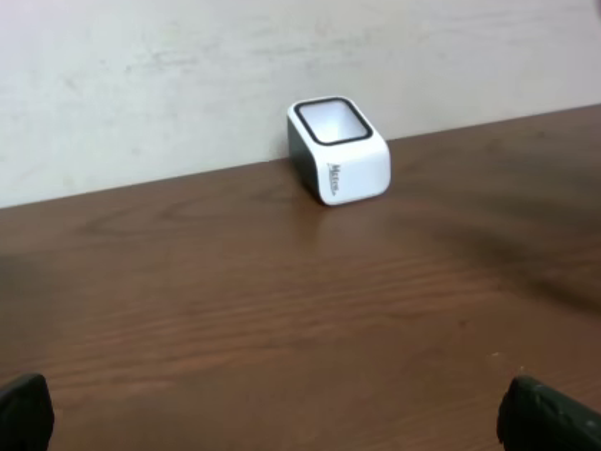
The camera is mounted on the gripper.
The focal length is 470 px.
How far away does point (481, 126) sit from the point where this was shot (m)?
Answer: approx. 0.726 meters
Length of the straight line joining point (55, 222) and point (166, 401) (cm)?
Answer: approx. 30.8 centimeters
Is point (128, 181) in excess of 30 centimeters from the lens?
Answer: yes
